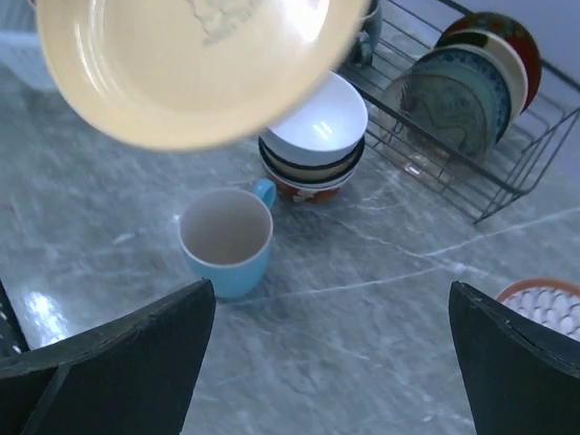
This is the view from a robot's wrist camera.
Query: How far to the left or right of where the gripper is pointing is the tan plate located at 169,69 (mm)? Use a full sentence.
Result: The TCP must translate sideways to align with the tan plate located at 169,69, by 98 millimeters left.
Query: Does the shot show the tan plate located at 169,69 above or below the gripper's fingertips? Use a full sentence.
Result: The tan plate located at 169,69 appears above the gripper's fingertips in the shot.
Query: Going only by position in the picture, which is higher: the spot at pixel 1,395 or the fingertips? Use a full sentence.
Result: In the picture, the fingertips appear higher than the spot at pixel 1,395.
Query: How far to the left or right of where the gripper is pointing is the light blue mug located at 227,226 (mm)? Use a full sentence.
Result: The TCP must translate sideways to align with the light blue mug located at 227,226, by 112 millimeters left.
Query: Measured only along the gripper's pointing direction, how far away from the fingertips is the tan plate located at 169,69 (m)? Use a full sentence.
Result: The fingertips would draw even with the tan plate located at 169,69 after a forward move of 0.148 meters.
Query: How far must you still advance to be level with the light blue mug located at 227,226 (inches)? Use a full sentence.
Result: Along where the gripper points, the separation between its tips and the light blue mug located at 227,226 is 7.5 inches.
